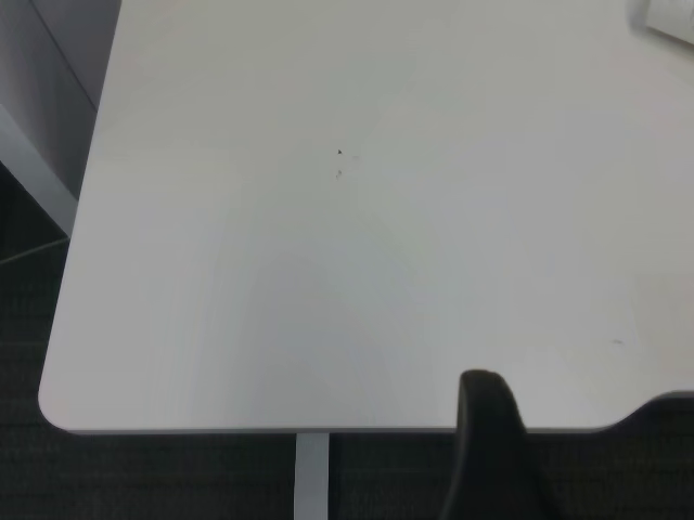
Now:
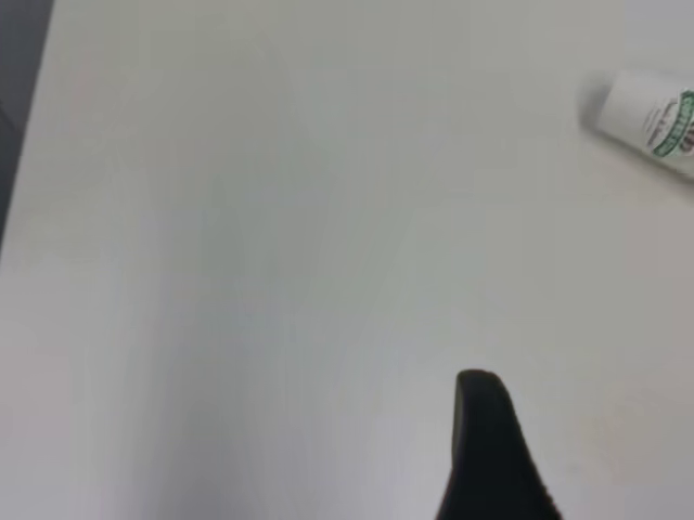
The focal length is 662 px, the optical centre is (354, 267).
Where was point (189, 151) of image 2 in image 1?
[253, 62]
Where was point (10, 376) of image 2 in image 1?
[87, 252]
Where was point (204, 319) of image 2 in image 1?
[265, 204]
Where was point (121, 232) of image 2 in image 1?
[190, 132]
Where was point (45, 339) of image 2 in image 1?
[119, 222]
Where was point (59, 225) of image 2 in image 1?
[134, 127]
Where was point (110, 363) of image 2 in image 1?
[178, 242]
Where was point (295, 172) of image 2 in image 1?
[352, 78]
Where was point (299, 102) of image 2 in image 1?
[356, 18]
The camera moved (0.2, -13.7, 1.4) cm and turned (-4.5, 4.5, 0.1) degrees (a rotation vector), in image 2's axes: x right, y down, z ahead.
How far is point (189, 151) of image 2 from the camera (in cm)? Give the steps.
Match in image 1: (253, 62)
Lens distortion: small
Without the rotation = (253, 62) rotated by (4.5, -4.5, -0.1) degrees = (195, 0)
Parallax in y = 0 - 151 = -151 px
Pixels from centre = 0 - 267 = -267 px
Depth = (focal length * move down - pixels from centre * move ahead) / parallax = (662 * (-13.7) - (-267) * 1.4) / (-151) = (-9069.4 - (-373.8)) / (-151) = -8695.6 / (-151) = 57.6 cm
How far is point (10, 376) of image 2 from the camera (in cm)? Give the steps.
Match in image 1: (87, 252)
Lens distortion: small
Without the rotation = (87, 252) rotated by (4.5, -4.5, -0.1) degrees = (23, 199)
Parallax in y = 199 - 376 = -177 px
Pixels from centre = 199 - 267 = -68 px
Depth = (focal length * move down - pixels from centre * move ahead) / parallax = (662 * (-13.7) - (-68) * 1.4) / (-177) = (-9069.4 - (-95.2)) / (-177) = -8974.2 / (-177) = 50.7 cm
